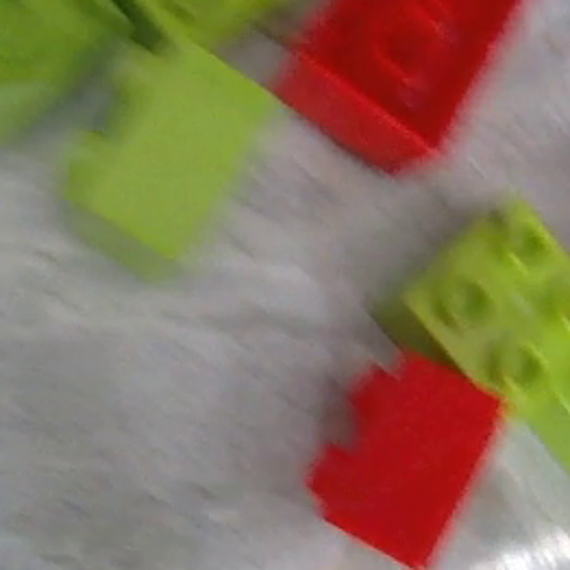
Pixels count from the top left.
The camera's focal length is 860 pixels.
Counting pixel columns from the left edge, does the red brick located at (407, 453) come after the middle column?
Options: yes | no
yes
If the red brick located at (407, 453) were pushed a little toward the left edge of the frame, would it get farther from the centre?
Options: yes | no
no
